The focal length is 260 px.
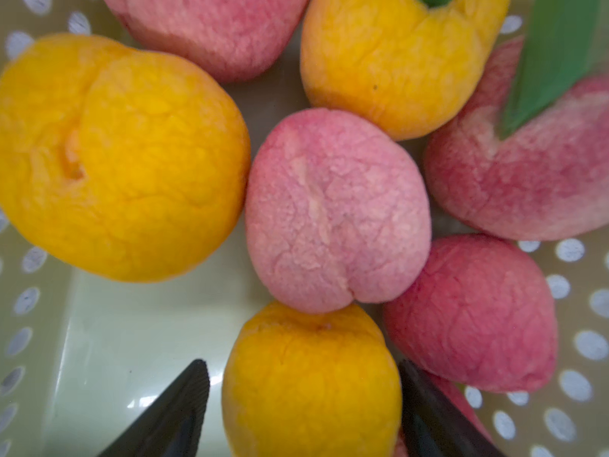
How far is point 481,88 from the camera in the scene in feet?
0.28

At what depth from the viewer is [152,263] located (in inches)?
2.76

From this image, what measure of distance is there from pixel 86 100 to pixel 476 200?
116 mm

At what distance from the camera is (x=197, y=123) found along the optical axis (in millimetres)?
66

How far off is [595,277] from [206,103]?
137 mm

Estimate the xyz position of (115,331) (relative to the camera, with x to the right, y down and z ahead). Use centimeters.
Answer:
(-8.8, 4.5, 12.0)

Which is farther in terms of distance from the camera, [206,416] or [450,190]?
[206,416]

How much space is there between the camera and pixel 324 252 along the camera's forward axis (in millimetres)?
70

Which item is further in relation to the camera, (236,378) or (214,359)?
(214,359)

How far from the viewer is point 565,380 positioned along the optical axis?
0.09 m

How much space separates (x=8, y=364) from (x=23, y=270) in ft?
0.11

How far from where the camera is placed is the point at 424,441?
79 millimetres

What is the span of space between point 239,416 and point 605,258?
12.9 cm

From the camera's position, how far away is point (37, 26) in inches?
2.85

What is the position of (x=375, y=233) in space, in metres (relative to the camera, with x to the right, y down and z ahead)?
(0.018, 0.001, 0.067)

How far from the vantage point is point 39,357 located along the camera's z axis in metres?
0.10

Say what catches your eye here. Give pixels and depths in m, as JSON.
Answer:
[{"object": "basket", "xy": [3, 317], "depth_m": 0.085}, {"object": "yellow peach", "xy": [311, 395], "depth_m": 0.069}]

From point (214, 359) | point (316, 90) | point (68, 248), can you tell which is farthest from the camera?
point (214, 359)
